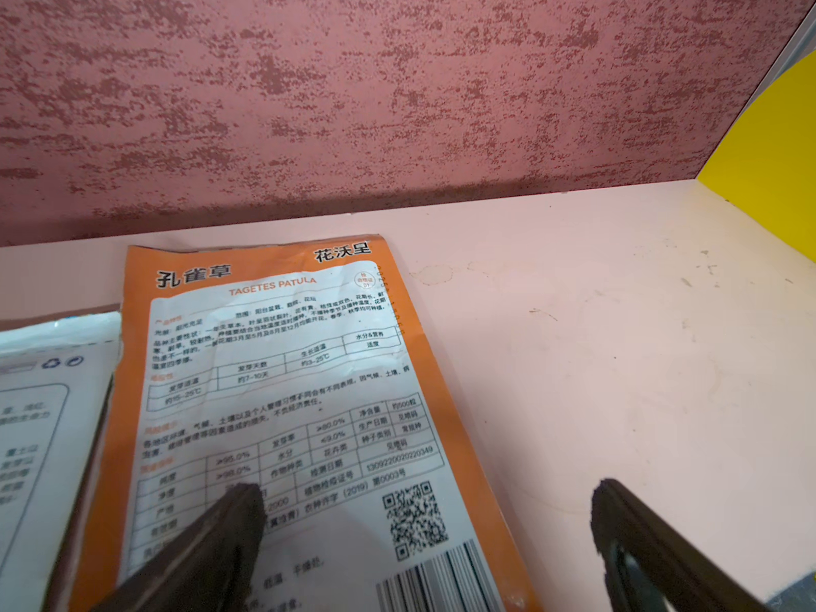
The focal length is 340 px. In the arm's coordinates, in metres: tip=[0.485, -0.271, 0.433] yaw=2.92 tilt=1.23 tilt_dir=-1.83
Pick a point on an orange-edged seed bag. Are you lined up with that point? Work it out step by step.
Orange-edged seed bag: pixel (280, 371)
Where the gripper would land, going straight down: (422, 509)
Gap right in the picture ≈ -0.052 m
Gap up in the picture ≈ 0.040 m
Picture right, in the arm's axes = (cos(yaw), sin(yaw)) = (cos(2.92), sin(2.92)) = (-0.976, 0.220)
Picture up, in the arm's axes = (-sin(yaw), cos(yaw)) = (-0.220, -0.976)
Move = gap right * picture right + gap up * picture up = -0.052 * (-0.976, 0.220) + 0.040 * (-0.220, -0.976) = (0.042, -0.050) m
New position = tip + move = (0.485, -0.271) + (0.042, -0.050) = (0.527, -0.321) m
Distance to move = sqrt(0.042^2 + (-0.050)^2) = 0.065 m
Lined up (within 0.02 m)? 0.065 >= 0.02, so no
